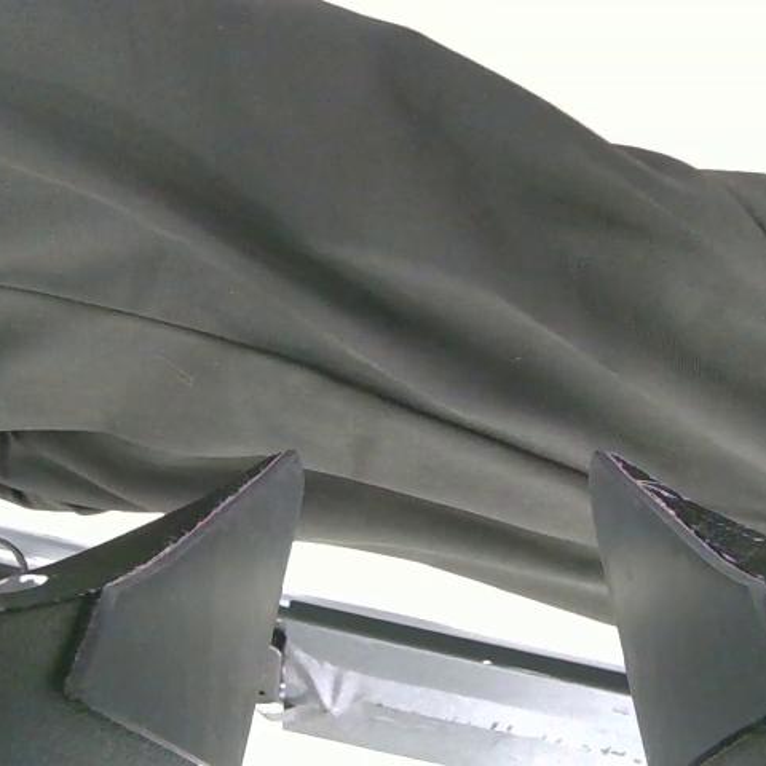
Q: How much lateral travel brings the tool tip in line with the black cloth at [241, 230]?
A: left 5.4 cm
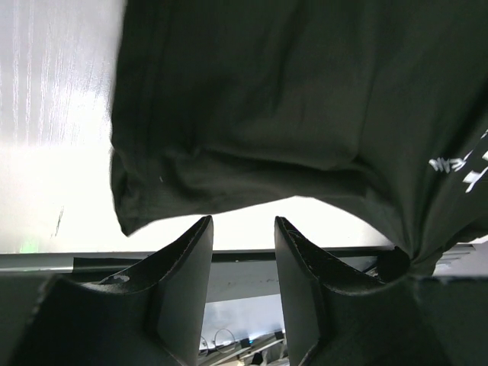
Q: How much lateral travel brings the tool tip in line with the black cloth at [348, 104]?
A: right 6.3 cm
